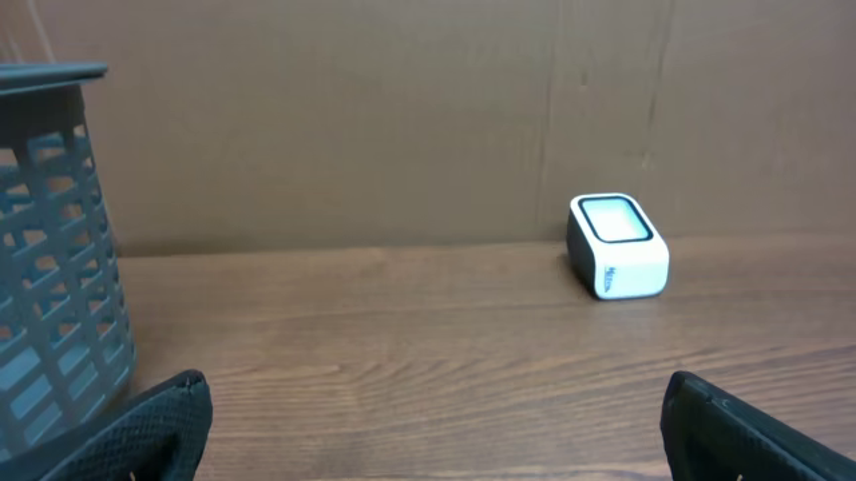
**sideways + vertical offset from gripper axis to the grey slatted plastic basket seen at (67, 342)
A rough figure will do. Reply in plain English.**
Aligning the claw with the grey slatted plastic basket seen at (67, 342) in gripper coordinates takes 243 millimeters to the left and 116 millimeters down.

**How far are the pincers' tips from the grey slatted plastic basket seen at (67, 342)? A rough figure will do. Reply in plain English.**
Distance from the fingertips to the grey slatted plastic basket seen at (67, 342): 312 millimeters.

